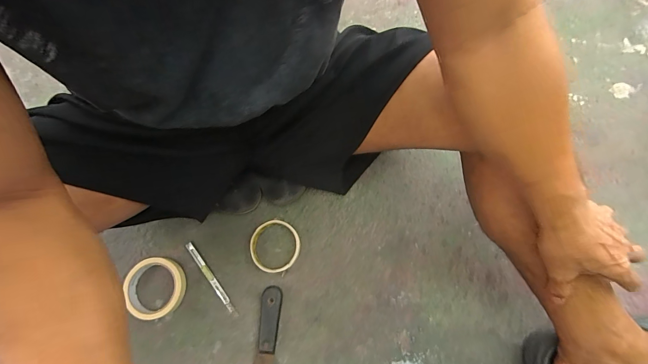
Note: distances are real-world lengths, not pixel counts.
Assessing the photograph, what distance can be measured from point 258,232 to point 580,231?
0.439 metres

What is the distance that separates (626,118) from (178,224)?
828 mm

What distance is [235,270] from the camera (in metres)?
0.531

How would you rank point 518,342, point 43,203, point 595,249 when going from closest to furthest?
point 43,203 → point 595,249 → point 518,342

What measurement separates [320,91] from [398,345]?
1.319ft

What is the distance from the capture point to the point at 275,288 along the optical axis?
50.5 centimetres

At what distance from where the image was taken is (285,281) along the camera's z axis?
1.708 ft

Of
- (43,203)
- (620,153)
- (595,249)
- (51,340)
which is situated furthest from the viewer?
(620,153)

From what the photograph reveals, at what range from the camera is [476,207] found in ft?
1.404

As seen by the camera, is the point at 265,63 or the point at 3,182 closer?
the point at 3,182

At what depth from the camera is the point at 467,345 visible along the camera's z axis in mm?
480

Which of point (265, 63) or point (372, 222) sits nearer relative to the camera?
point (265, 63)

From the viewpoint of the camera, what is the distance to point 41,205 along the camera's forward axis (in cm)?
24.3

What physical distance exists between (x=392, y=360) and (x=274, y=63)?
45.8cm

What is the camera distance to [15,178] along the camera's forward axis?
0.230m

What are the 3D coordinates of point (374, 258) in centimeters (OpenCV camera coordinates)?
(8.5, 13.0, 52.6)

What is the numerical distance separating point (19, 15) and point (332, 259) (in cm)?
45.6

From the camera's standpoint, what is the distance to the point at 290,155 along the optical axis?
18.54 inches

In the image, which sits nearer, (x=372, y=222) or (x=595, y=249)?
(x=595, y=249)

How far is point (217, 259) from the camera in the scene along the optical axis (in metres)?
0.535

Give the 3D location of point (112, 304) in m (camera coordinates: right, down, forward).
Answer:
(-0.167, 0.097, 0.245)

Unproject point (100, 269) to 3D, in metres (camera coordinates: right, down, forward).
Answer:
(-0.183, 0.072, 0.253)

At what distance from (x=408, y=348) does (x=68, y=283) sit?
45.0 centimetres
